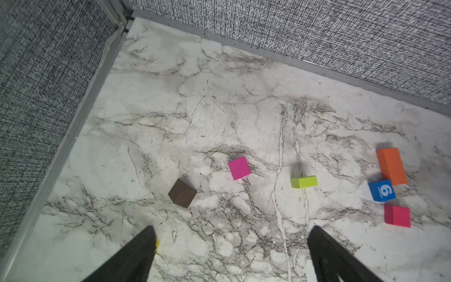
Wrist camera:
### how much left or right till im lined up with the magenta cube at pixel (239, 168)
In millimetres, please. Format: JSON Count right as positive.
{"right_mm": 15}

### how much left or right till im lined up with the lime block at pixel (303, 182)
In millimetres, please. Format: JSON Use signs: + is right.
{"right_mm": 115}

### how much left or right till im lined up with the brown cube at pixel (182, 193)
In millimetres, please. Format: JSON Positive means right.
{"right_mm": -75}

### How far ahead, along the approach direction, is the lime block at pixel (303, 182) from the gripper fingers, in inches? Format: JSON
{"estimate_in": 5.3}

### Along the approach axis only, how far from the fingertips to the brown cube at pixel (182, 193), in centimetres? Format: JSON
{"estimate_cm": 12.8}

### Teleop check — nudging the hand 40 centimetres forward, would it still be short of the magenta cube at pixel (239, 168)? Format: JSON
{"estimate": false}

